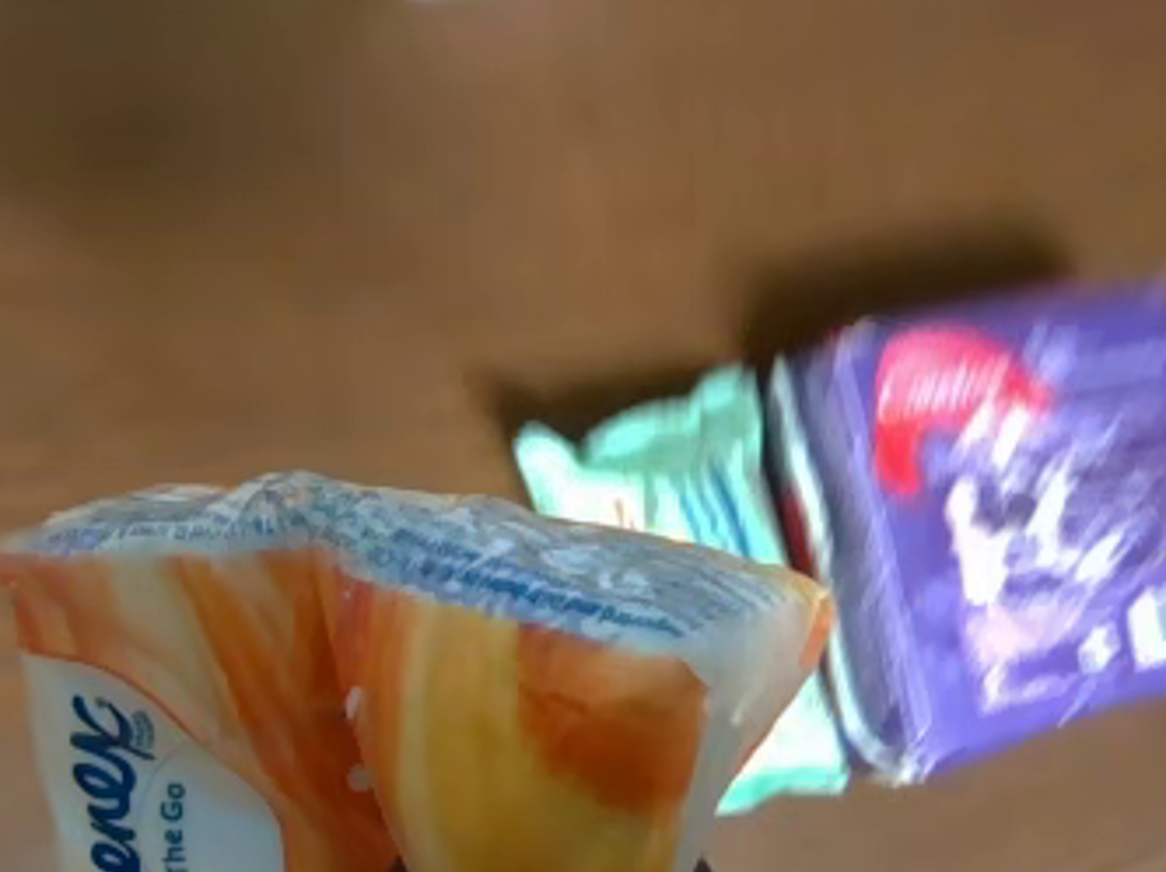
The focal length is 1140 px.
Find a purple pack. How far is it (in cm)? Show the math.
Location: (1020, 537)
Edge pixels: (954, 314), (1070, 718)
Span in pixels = √((1070 − 954)² + (718 − 314)²) = 420 px
Physical span ≈ 11.5 cm
Depth = focal length × physical span ÷ span in pixels = 1140 × 11.5 ÷ 420 = 31.2 cm
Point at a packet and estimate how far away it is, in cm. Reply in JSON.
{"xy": [663, 474], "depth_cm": 29.7}
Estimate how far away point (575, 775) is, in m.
0.070
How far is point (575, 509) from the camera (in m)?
0.290
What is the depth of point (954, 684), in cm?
30.0
